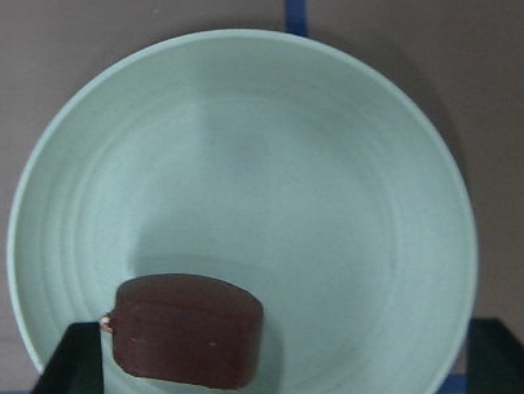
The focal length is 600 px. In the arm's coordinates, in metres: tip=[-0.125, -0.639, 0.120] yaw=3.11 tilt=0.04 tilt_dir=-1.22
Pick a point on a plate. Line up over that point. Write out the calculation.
Plate: pixel (251, 158)
Where the gripper would land: (264, 224)
Error right in the image ≈ -0.005 m
Error up in the image ≈ 0.031 m
Image right, in the arm's axes = (cos(yaw), sin(yaw)) = (cos(3.11), sin(3.11)) = (-1.000, 0.032)
Image up, in the arm's axes = (-sin(yaw), cos(yaw)) = (-0.032, -1.000)
Move = error right × image right + error up × image up = -0.005 × (-1.000, 0.032) + 0.031 × (-0.032, -1.000) = (0.004, -0.031) m
New position = tip + move = (-0.125, -0.639) + (0.004, -0.031) = (-0.121, -0.670) m
Distance to move = √(0.004² + (-0.031)²) = 0.031 m
Already lined up (within 0.02 m)? 0.031 ≥ 0.02, so no
